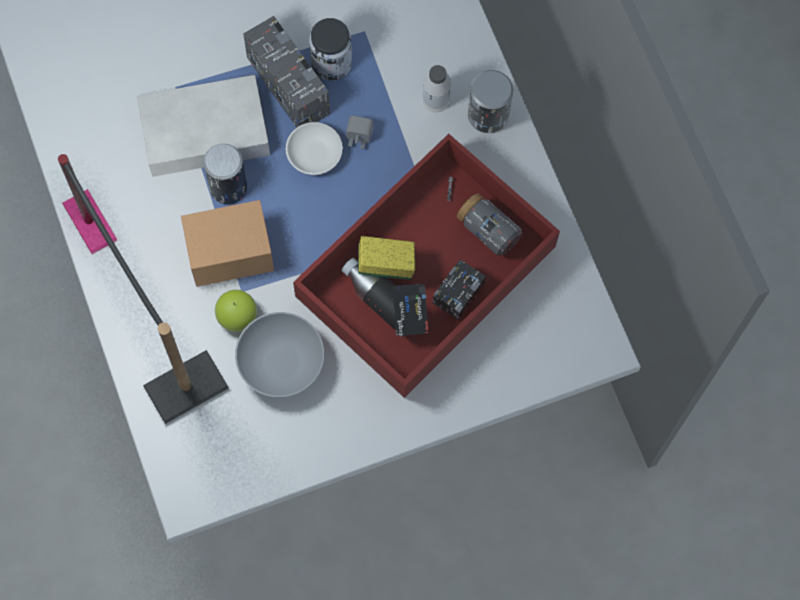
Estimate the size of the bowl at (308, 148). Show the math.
Real span ≈ 9.7 cm
Opposite edges: (286, 148), (341, 148)
Apparent span = 341 - 286 = 55 px
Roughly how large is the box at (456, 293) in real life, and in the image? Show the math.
Real span ≈ 8.7 cm
Opposite edges: (444, 310), (474, 269)
Apparent span = √((474 - 444)² + (310 - 269)²) = 51 px
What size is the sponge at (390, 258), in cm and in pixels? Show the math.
Real span ≈ 9.5 cm
Opposite edges: (358, 255), (414, 261)
Apparent span = √((414 - 358)² + (261 - 255)²) = 56 px
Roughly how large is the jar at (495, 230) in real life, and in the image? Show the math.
Real span ≈ 11.2 cm
Opposite edges: (465, 203), (513, 246)
Apparent span = √((513 - 465)² + (246 - 203)²) = 64 px
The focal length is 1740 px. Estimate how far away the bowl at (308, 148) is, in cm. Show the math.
Distance from the camera = focal length × real span / apparent span = 1740 × 9.7 / 55 = 306.9 cm
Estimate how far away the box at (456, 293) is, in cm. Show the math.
Distance from the camera = focal length × real span / apparent span = 1740 × 8.7 / 51 = 296.8 cm
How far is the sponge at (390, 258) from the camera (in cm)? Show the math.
Distance from the camera = focal length × real span / apparent span = 1740 × 9.5 / 56 = 295.2 cm
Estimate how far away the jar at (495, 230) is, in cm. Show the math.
Distance from the camera = focal length × real span / apparent span = 1740 × 11.2 / 64 = 304.5 cm
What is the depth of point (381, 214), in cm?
300.9
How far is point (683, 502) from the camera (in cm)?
384.7
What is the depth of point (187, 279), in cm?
299.5
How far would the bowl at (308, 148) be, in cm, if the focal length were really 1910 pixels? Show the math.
Distance from the camera = focal length × real span / apparent span = 1910 × 9.7 / 55 = 336.9 cm
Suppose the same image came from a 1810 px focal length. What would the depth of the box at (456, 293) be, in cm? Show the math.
Distance from the camera = focal length × real span / apparent span = 1810 × 8.7 / 51 = 308.8 cm
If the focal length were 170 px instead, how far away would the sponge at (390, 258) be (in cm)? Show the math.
Distance from the camera = focal length × real span / apparent span = 170 × 9.5 / 56 = 28.8 cm
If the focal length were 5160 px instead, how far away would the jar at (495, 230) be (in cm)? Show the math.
Distance from the camera = focal length × real span / apparent span = 5160 × 11.2 / 64 = 903.0 cm
